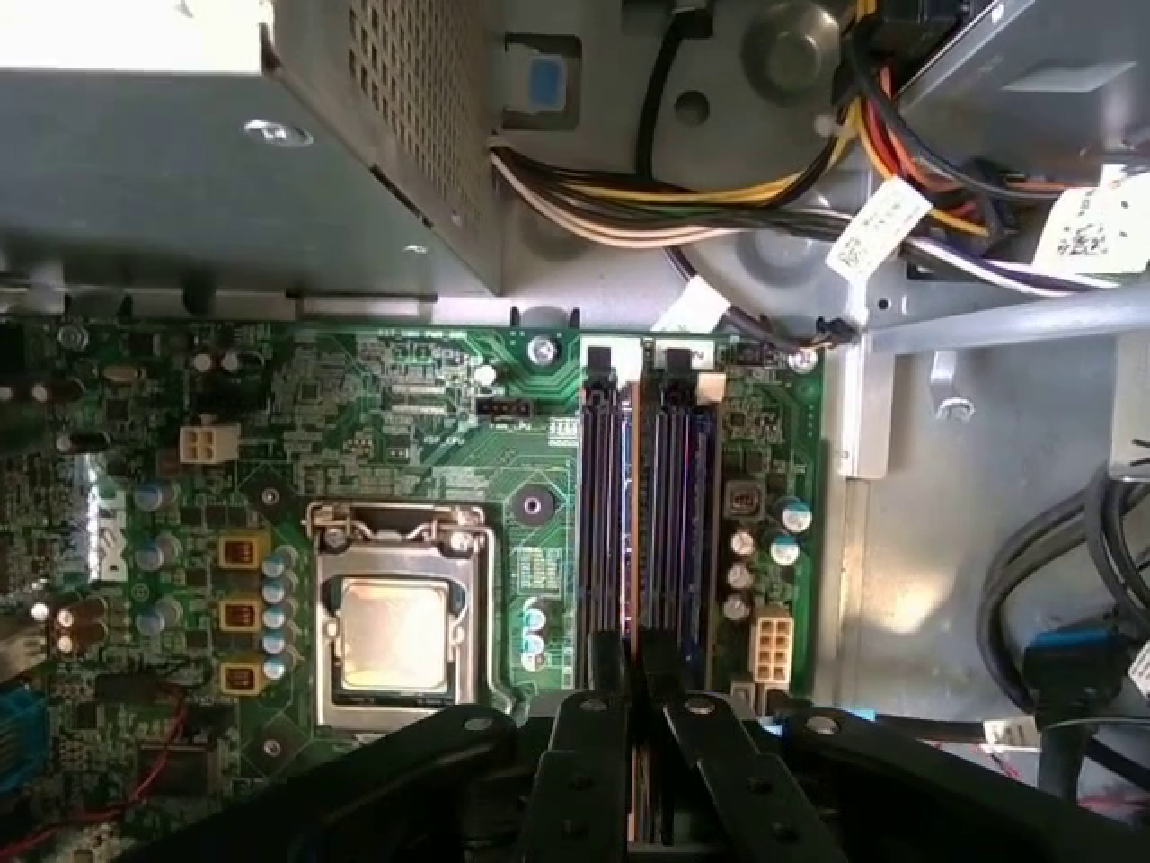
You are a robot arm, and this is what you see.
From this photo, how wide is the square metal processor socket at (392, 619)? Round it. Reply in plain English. The width across the square metal processor socket at (392, 619) works out to 0.03 meters.
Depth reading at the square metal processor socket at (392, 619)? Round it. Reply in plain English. The square metal processor socket at (392, 619) appears at a camera distance of 0.20 meters.
